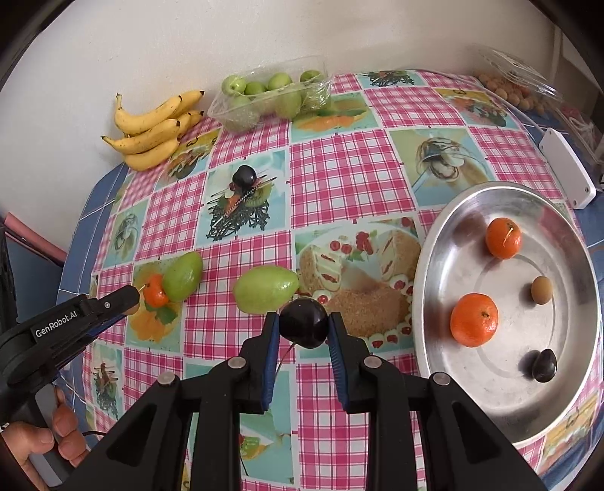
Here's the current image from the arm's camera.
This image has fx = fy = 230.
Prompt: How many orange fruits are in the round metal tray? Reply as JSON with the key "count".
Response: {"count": 2}

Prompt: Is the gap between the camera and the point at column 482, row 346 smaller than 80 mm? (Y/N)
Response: N.

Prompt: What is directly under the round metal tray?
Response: A pink and white checked tablecloth with picture squares is under the tray.

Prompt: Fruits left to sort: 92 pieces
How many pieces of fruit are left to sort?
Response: There are 92 pieces of fruit left to sort.

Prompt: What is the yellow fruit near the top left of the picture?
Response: It is a bunch of bananas.

